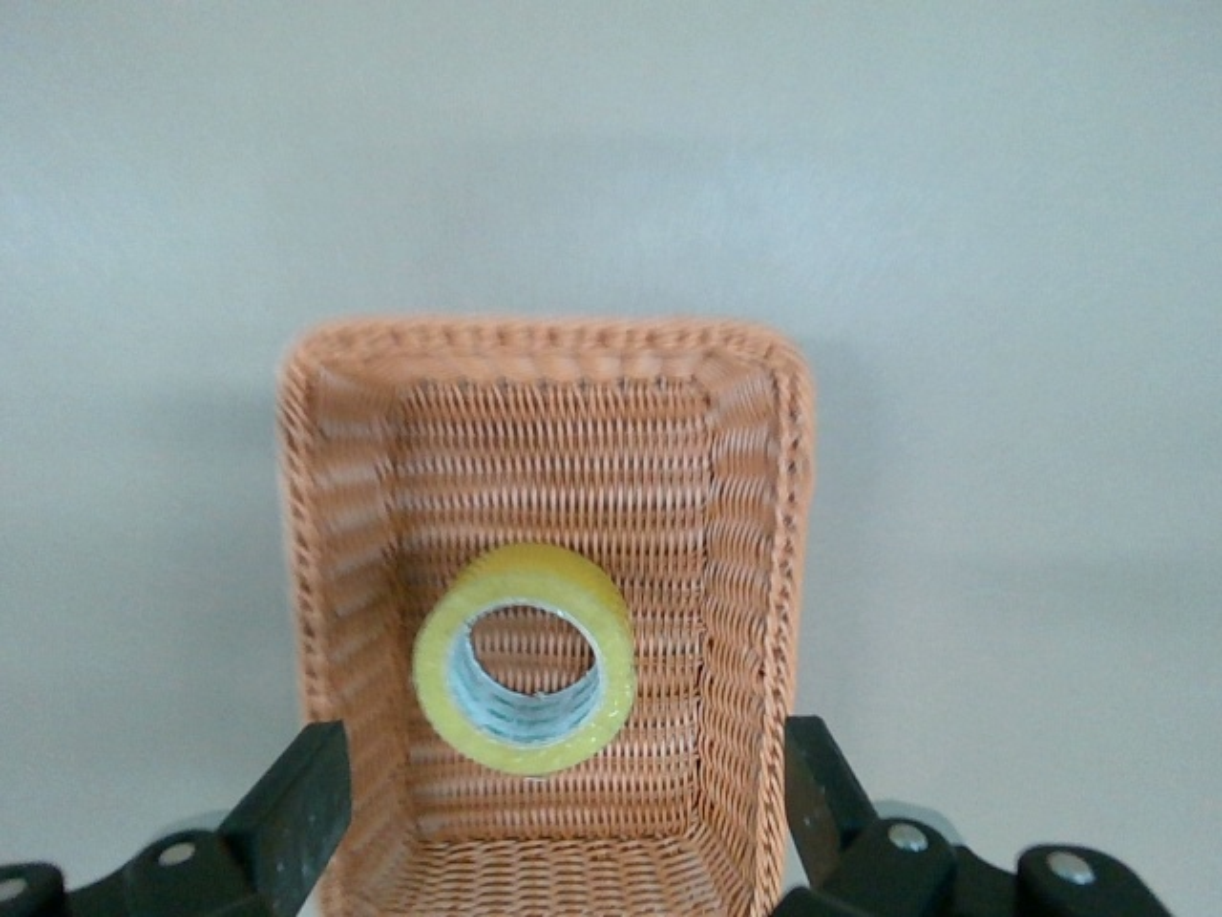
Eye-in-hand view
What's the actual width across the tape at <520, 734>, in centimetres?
That'd be about 11.0 cm.
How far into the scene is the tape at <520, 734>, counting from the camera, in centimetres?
38.9 cm from the camera.
